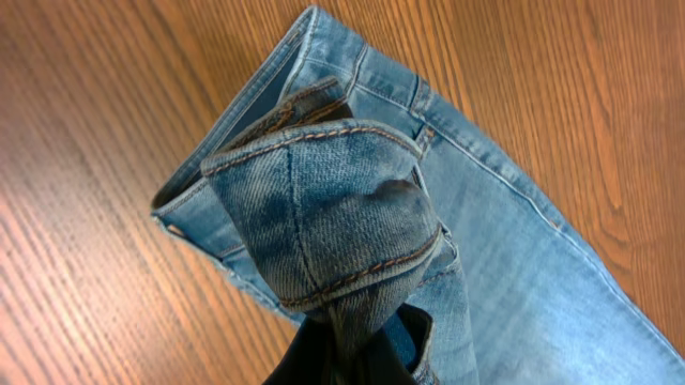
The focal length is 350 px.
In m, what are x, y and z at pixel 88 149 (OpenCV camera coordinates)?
(-0.145, -0.025, 0.195)

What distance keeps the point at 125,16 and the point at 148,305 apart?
0.171 m

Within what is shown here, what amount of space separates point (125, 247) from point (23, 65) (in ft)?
0.361

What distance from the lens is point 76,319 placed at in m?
0.210

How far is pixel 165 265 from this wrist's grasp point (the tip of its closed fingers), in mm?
166

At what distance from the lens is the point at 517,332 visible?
301mm

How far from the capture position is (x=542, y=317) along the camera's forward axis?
30.7 cm

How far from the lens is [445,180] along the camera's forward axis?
0.256 meters

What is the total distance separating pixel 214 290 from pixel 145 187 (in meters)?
0.078

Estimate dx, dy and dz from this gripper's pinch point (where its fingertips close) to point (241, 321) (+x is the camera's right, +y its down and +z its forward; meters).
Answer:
(-0.069, 0.054, 0.142)

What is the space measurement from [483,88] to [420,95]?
0.171 ft

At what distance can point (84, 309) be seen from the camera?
21.0 cm

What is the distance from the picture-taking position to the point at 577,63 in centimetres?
26.7

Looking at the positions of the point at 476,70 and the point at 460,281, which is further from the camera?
the point at 460,281

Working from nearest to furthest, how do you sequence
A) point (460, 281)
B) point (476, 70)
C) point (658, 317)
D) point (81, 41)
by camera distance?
point (81, 41) → point (476, 70) → point (460, 281) → point (658, 317)

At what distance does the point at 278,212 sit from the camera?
0.311 feet

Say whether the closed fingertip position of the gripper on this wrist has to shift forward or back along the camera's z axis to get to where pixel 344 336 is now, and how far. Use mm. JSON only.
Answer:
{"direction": "back", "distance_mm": 18}

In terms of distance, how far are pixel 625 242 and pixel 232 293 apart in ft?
1.127

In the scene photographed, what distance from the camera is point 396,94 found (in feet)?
0.762

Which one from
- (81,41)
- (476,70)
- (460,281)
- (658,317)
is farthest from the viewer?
(658,317)

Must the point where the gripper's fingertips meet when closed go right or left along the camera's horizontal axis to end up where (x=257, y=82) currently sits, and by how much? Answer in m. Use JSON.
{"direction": "left", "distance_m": 0.051}

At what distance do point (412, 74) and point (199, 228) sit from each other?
0.171 meters

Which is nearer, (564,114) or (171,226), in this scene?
(171,226)

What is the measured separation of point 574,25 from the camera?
26.1 cm

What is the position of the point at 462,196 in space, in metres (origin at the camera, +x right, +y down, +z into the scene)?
(0.090, 0.002, 0.262)

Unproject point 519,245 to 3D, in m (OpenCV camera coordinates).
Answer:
(0.144, 0.042, 0.284)

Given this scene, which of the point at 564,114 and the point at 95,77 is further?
the point at 564,114
